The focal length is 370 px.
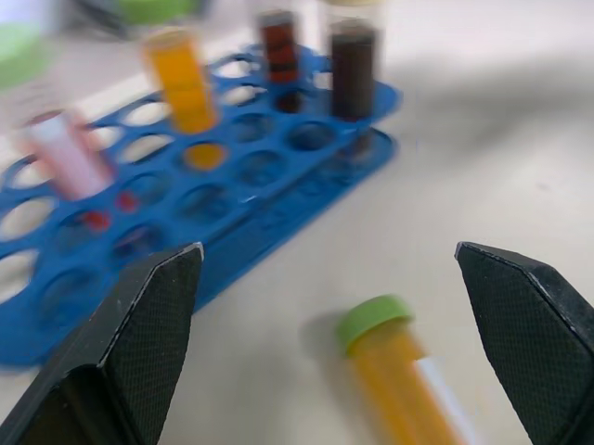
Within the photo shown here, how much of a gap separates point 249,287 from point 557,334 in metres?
0.150

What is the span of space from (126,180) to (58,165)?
0.105ft

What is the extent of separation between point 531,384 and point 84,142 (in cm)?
19.4

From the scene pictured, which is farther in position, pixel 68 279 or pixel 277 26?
pixel 277 26

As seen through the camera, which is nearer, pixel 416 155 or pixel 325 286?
pixel 325 286

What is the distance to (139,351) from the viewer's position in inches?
2.53

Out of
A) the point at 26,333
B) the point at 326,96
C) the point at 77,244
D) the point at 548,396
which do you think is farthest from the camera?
the point at 326,96

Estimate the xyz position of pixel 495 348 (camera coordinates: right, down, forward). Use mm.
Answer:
(46, 29, 84)

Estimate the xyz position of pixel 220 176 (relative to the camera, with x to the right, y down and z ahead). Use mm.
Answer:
(-39, -25, 188)

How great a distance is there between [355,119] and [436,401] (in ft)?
0.487

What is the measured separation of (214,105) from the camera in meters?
0.218

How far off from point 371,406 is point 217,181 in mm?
125

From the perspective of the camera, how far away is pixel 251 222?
0.206m

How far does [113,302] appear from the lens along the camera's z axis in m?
0.065

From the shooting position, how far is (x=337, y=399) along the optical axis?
155 mm

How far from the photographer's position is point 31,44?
14.1cm

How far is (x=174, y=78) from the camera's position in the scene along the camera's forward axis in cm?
19.2

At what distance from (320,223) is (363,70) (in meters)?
0.087

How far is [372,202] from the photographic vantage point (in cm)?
22.5

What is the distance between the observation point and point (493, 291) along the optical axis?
0.275 ft

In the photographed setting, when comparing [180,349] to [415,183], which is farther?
[415,183]

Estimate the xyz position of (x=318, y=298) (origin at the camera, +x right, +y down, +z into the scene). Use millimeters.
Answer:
(11, 38, 186)

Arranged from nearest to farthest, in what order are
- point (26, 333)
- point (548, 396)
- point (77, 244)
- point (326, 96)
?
point (548, 396) < point (26, 333) < point (77, 244) < point (326, 96)
